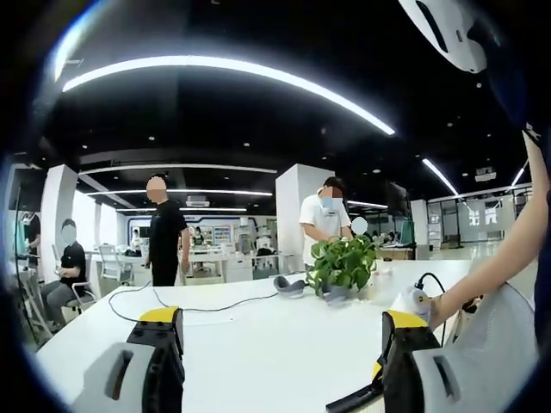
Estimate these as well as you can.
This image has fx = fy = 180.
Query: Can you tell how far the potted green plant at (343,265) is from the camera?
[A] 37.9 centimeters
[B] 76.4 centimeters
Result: B
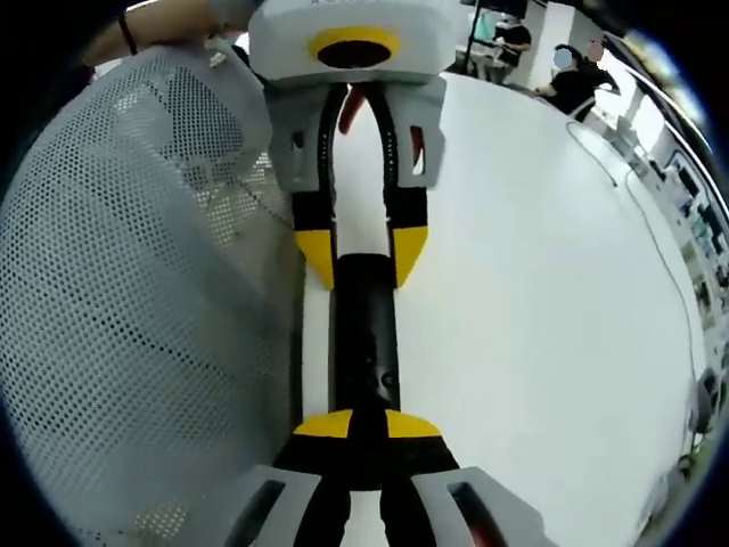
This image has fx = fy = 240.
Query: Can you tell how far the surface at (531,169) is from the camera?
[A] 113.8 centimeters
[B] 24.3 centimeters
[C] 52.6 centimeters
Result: B
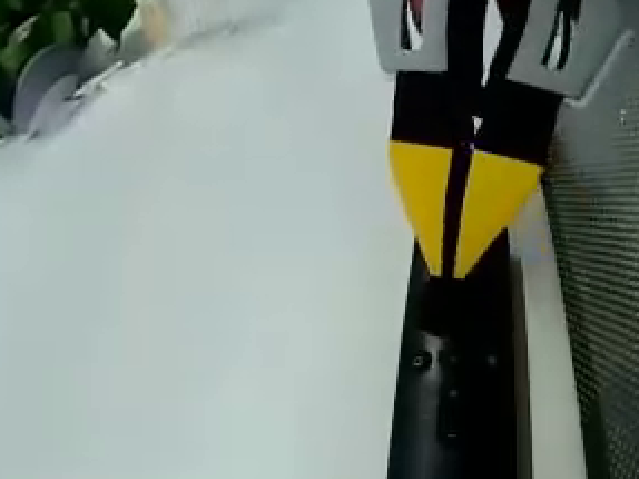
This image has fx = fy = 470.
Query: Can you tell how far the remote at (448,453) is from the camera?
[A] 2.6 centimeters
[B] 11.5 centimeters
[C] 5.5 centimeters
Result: B
